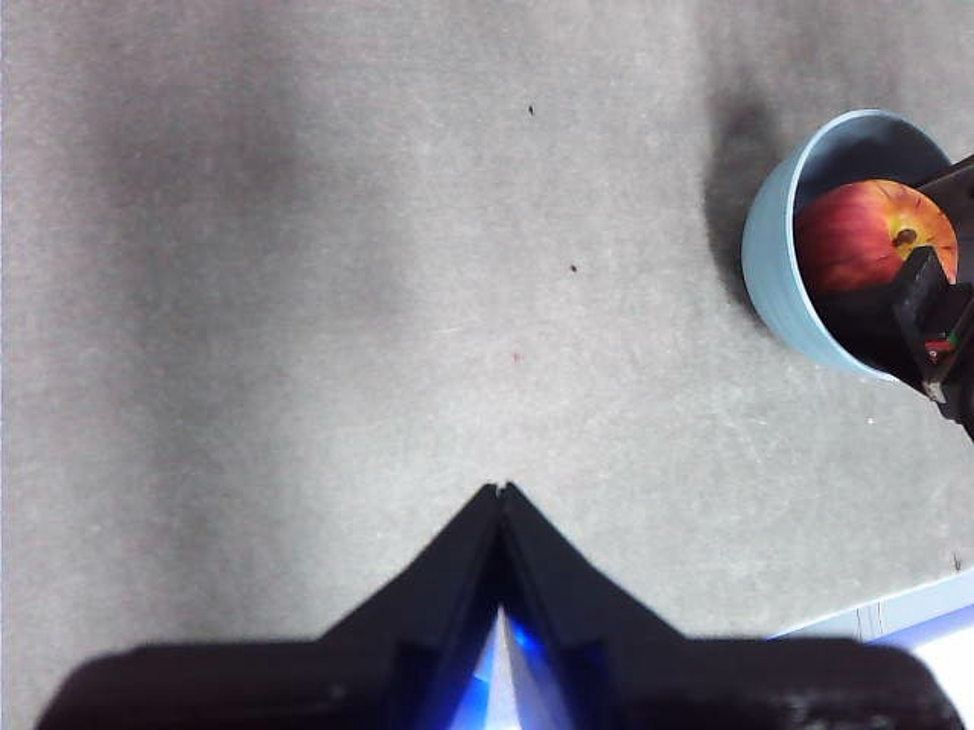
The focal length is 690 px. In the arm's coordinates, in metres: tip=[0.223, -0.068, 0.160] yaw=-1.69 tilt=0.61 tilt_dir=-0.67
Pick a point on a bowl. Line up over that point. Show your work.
Bowl: pixel (769, 259)
Where the gripper would land: (366, 501)
Offset right in the image ≈ 0.156 m
Offset up in the image ≈ 0.098 m
Image right, in the arm's axes = (cos(yaw), sin(yaw)) = (cos(-1.69), sin(-1.69)) = (-0.119, -0.993)
Image up, in the arm's axes = (-sin(yaw), cos(yaw)) = (0.993, -0.119)
Move = offset right · image right + offset up · image up = 0.156 · (-0.119, -0.993) + 0.098 · (0.993, -0.119) = (0.079, -0.167) m
Target = tip + move = (0.223, -0.068) + (0.079, -0.167) = (0.302, -0.235) m
Distance to move = √(0.079² + (-0.167)²) = 0.185 m
Lined up before the move (within 0.02 m)? 0.185 ≥ 0.02, so no
